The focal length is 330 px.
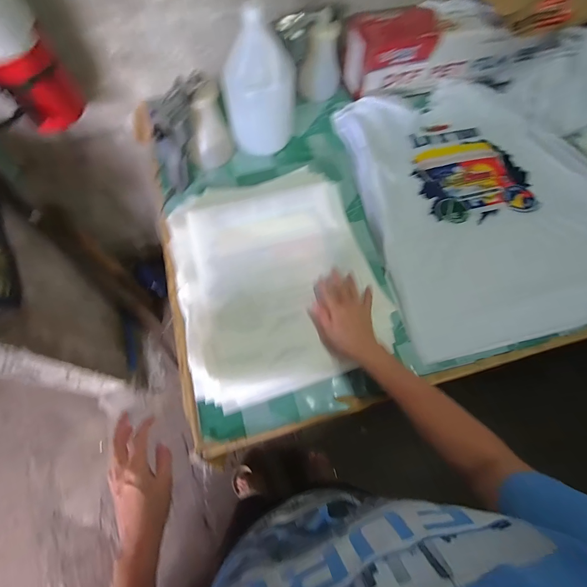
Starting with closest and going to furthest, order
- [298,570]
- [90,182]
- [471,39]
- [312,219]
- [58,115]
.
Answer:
[298,570]
[312,219]
[58,115]
[471,39]
[90,182]

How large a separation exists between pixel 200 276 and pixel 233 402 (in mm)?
249

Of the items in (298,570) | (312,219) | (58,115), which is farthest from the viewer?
(58,115)

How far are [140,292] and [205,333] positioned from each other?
889 millimetres

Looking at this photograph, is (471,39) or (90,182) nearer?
(471,39)

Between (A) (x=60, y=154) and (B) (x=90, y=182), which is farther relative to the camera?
(B) (x=90, y=182)

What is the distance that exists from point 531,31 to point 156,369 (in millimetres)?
1614

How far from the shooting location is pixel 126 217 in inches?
46.94

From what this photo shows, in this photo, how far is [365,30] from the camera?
0.80 metres

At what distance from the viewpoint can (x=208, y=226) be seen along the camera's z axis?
26.91 inches

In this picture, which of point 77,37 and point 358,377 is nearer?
point 358,377

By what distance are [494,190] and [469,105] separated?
347 mm

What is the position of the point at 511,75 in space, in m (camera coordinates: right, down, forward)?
(0.602, -0.602, 0.902)

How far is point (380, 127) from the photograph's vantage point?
0.81m

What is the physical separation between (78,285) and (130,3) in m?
0.82

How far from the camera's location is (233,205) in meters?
0.71

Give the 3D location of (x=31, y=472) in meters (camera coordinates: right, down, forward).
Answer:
(-1.135, 0.779, 1.416)

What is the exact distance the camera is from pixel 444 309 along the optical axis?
865mm

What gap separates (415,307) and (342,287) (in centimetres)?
39.1

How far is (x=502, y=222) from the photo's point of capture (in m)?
0.74

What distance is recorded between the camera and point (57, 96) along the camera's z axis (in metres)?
0.71

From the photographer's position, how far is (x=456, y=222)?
2.404ft

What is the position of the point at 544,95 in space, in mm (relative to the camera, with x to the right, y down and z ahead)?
(663, -522, 861)
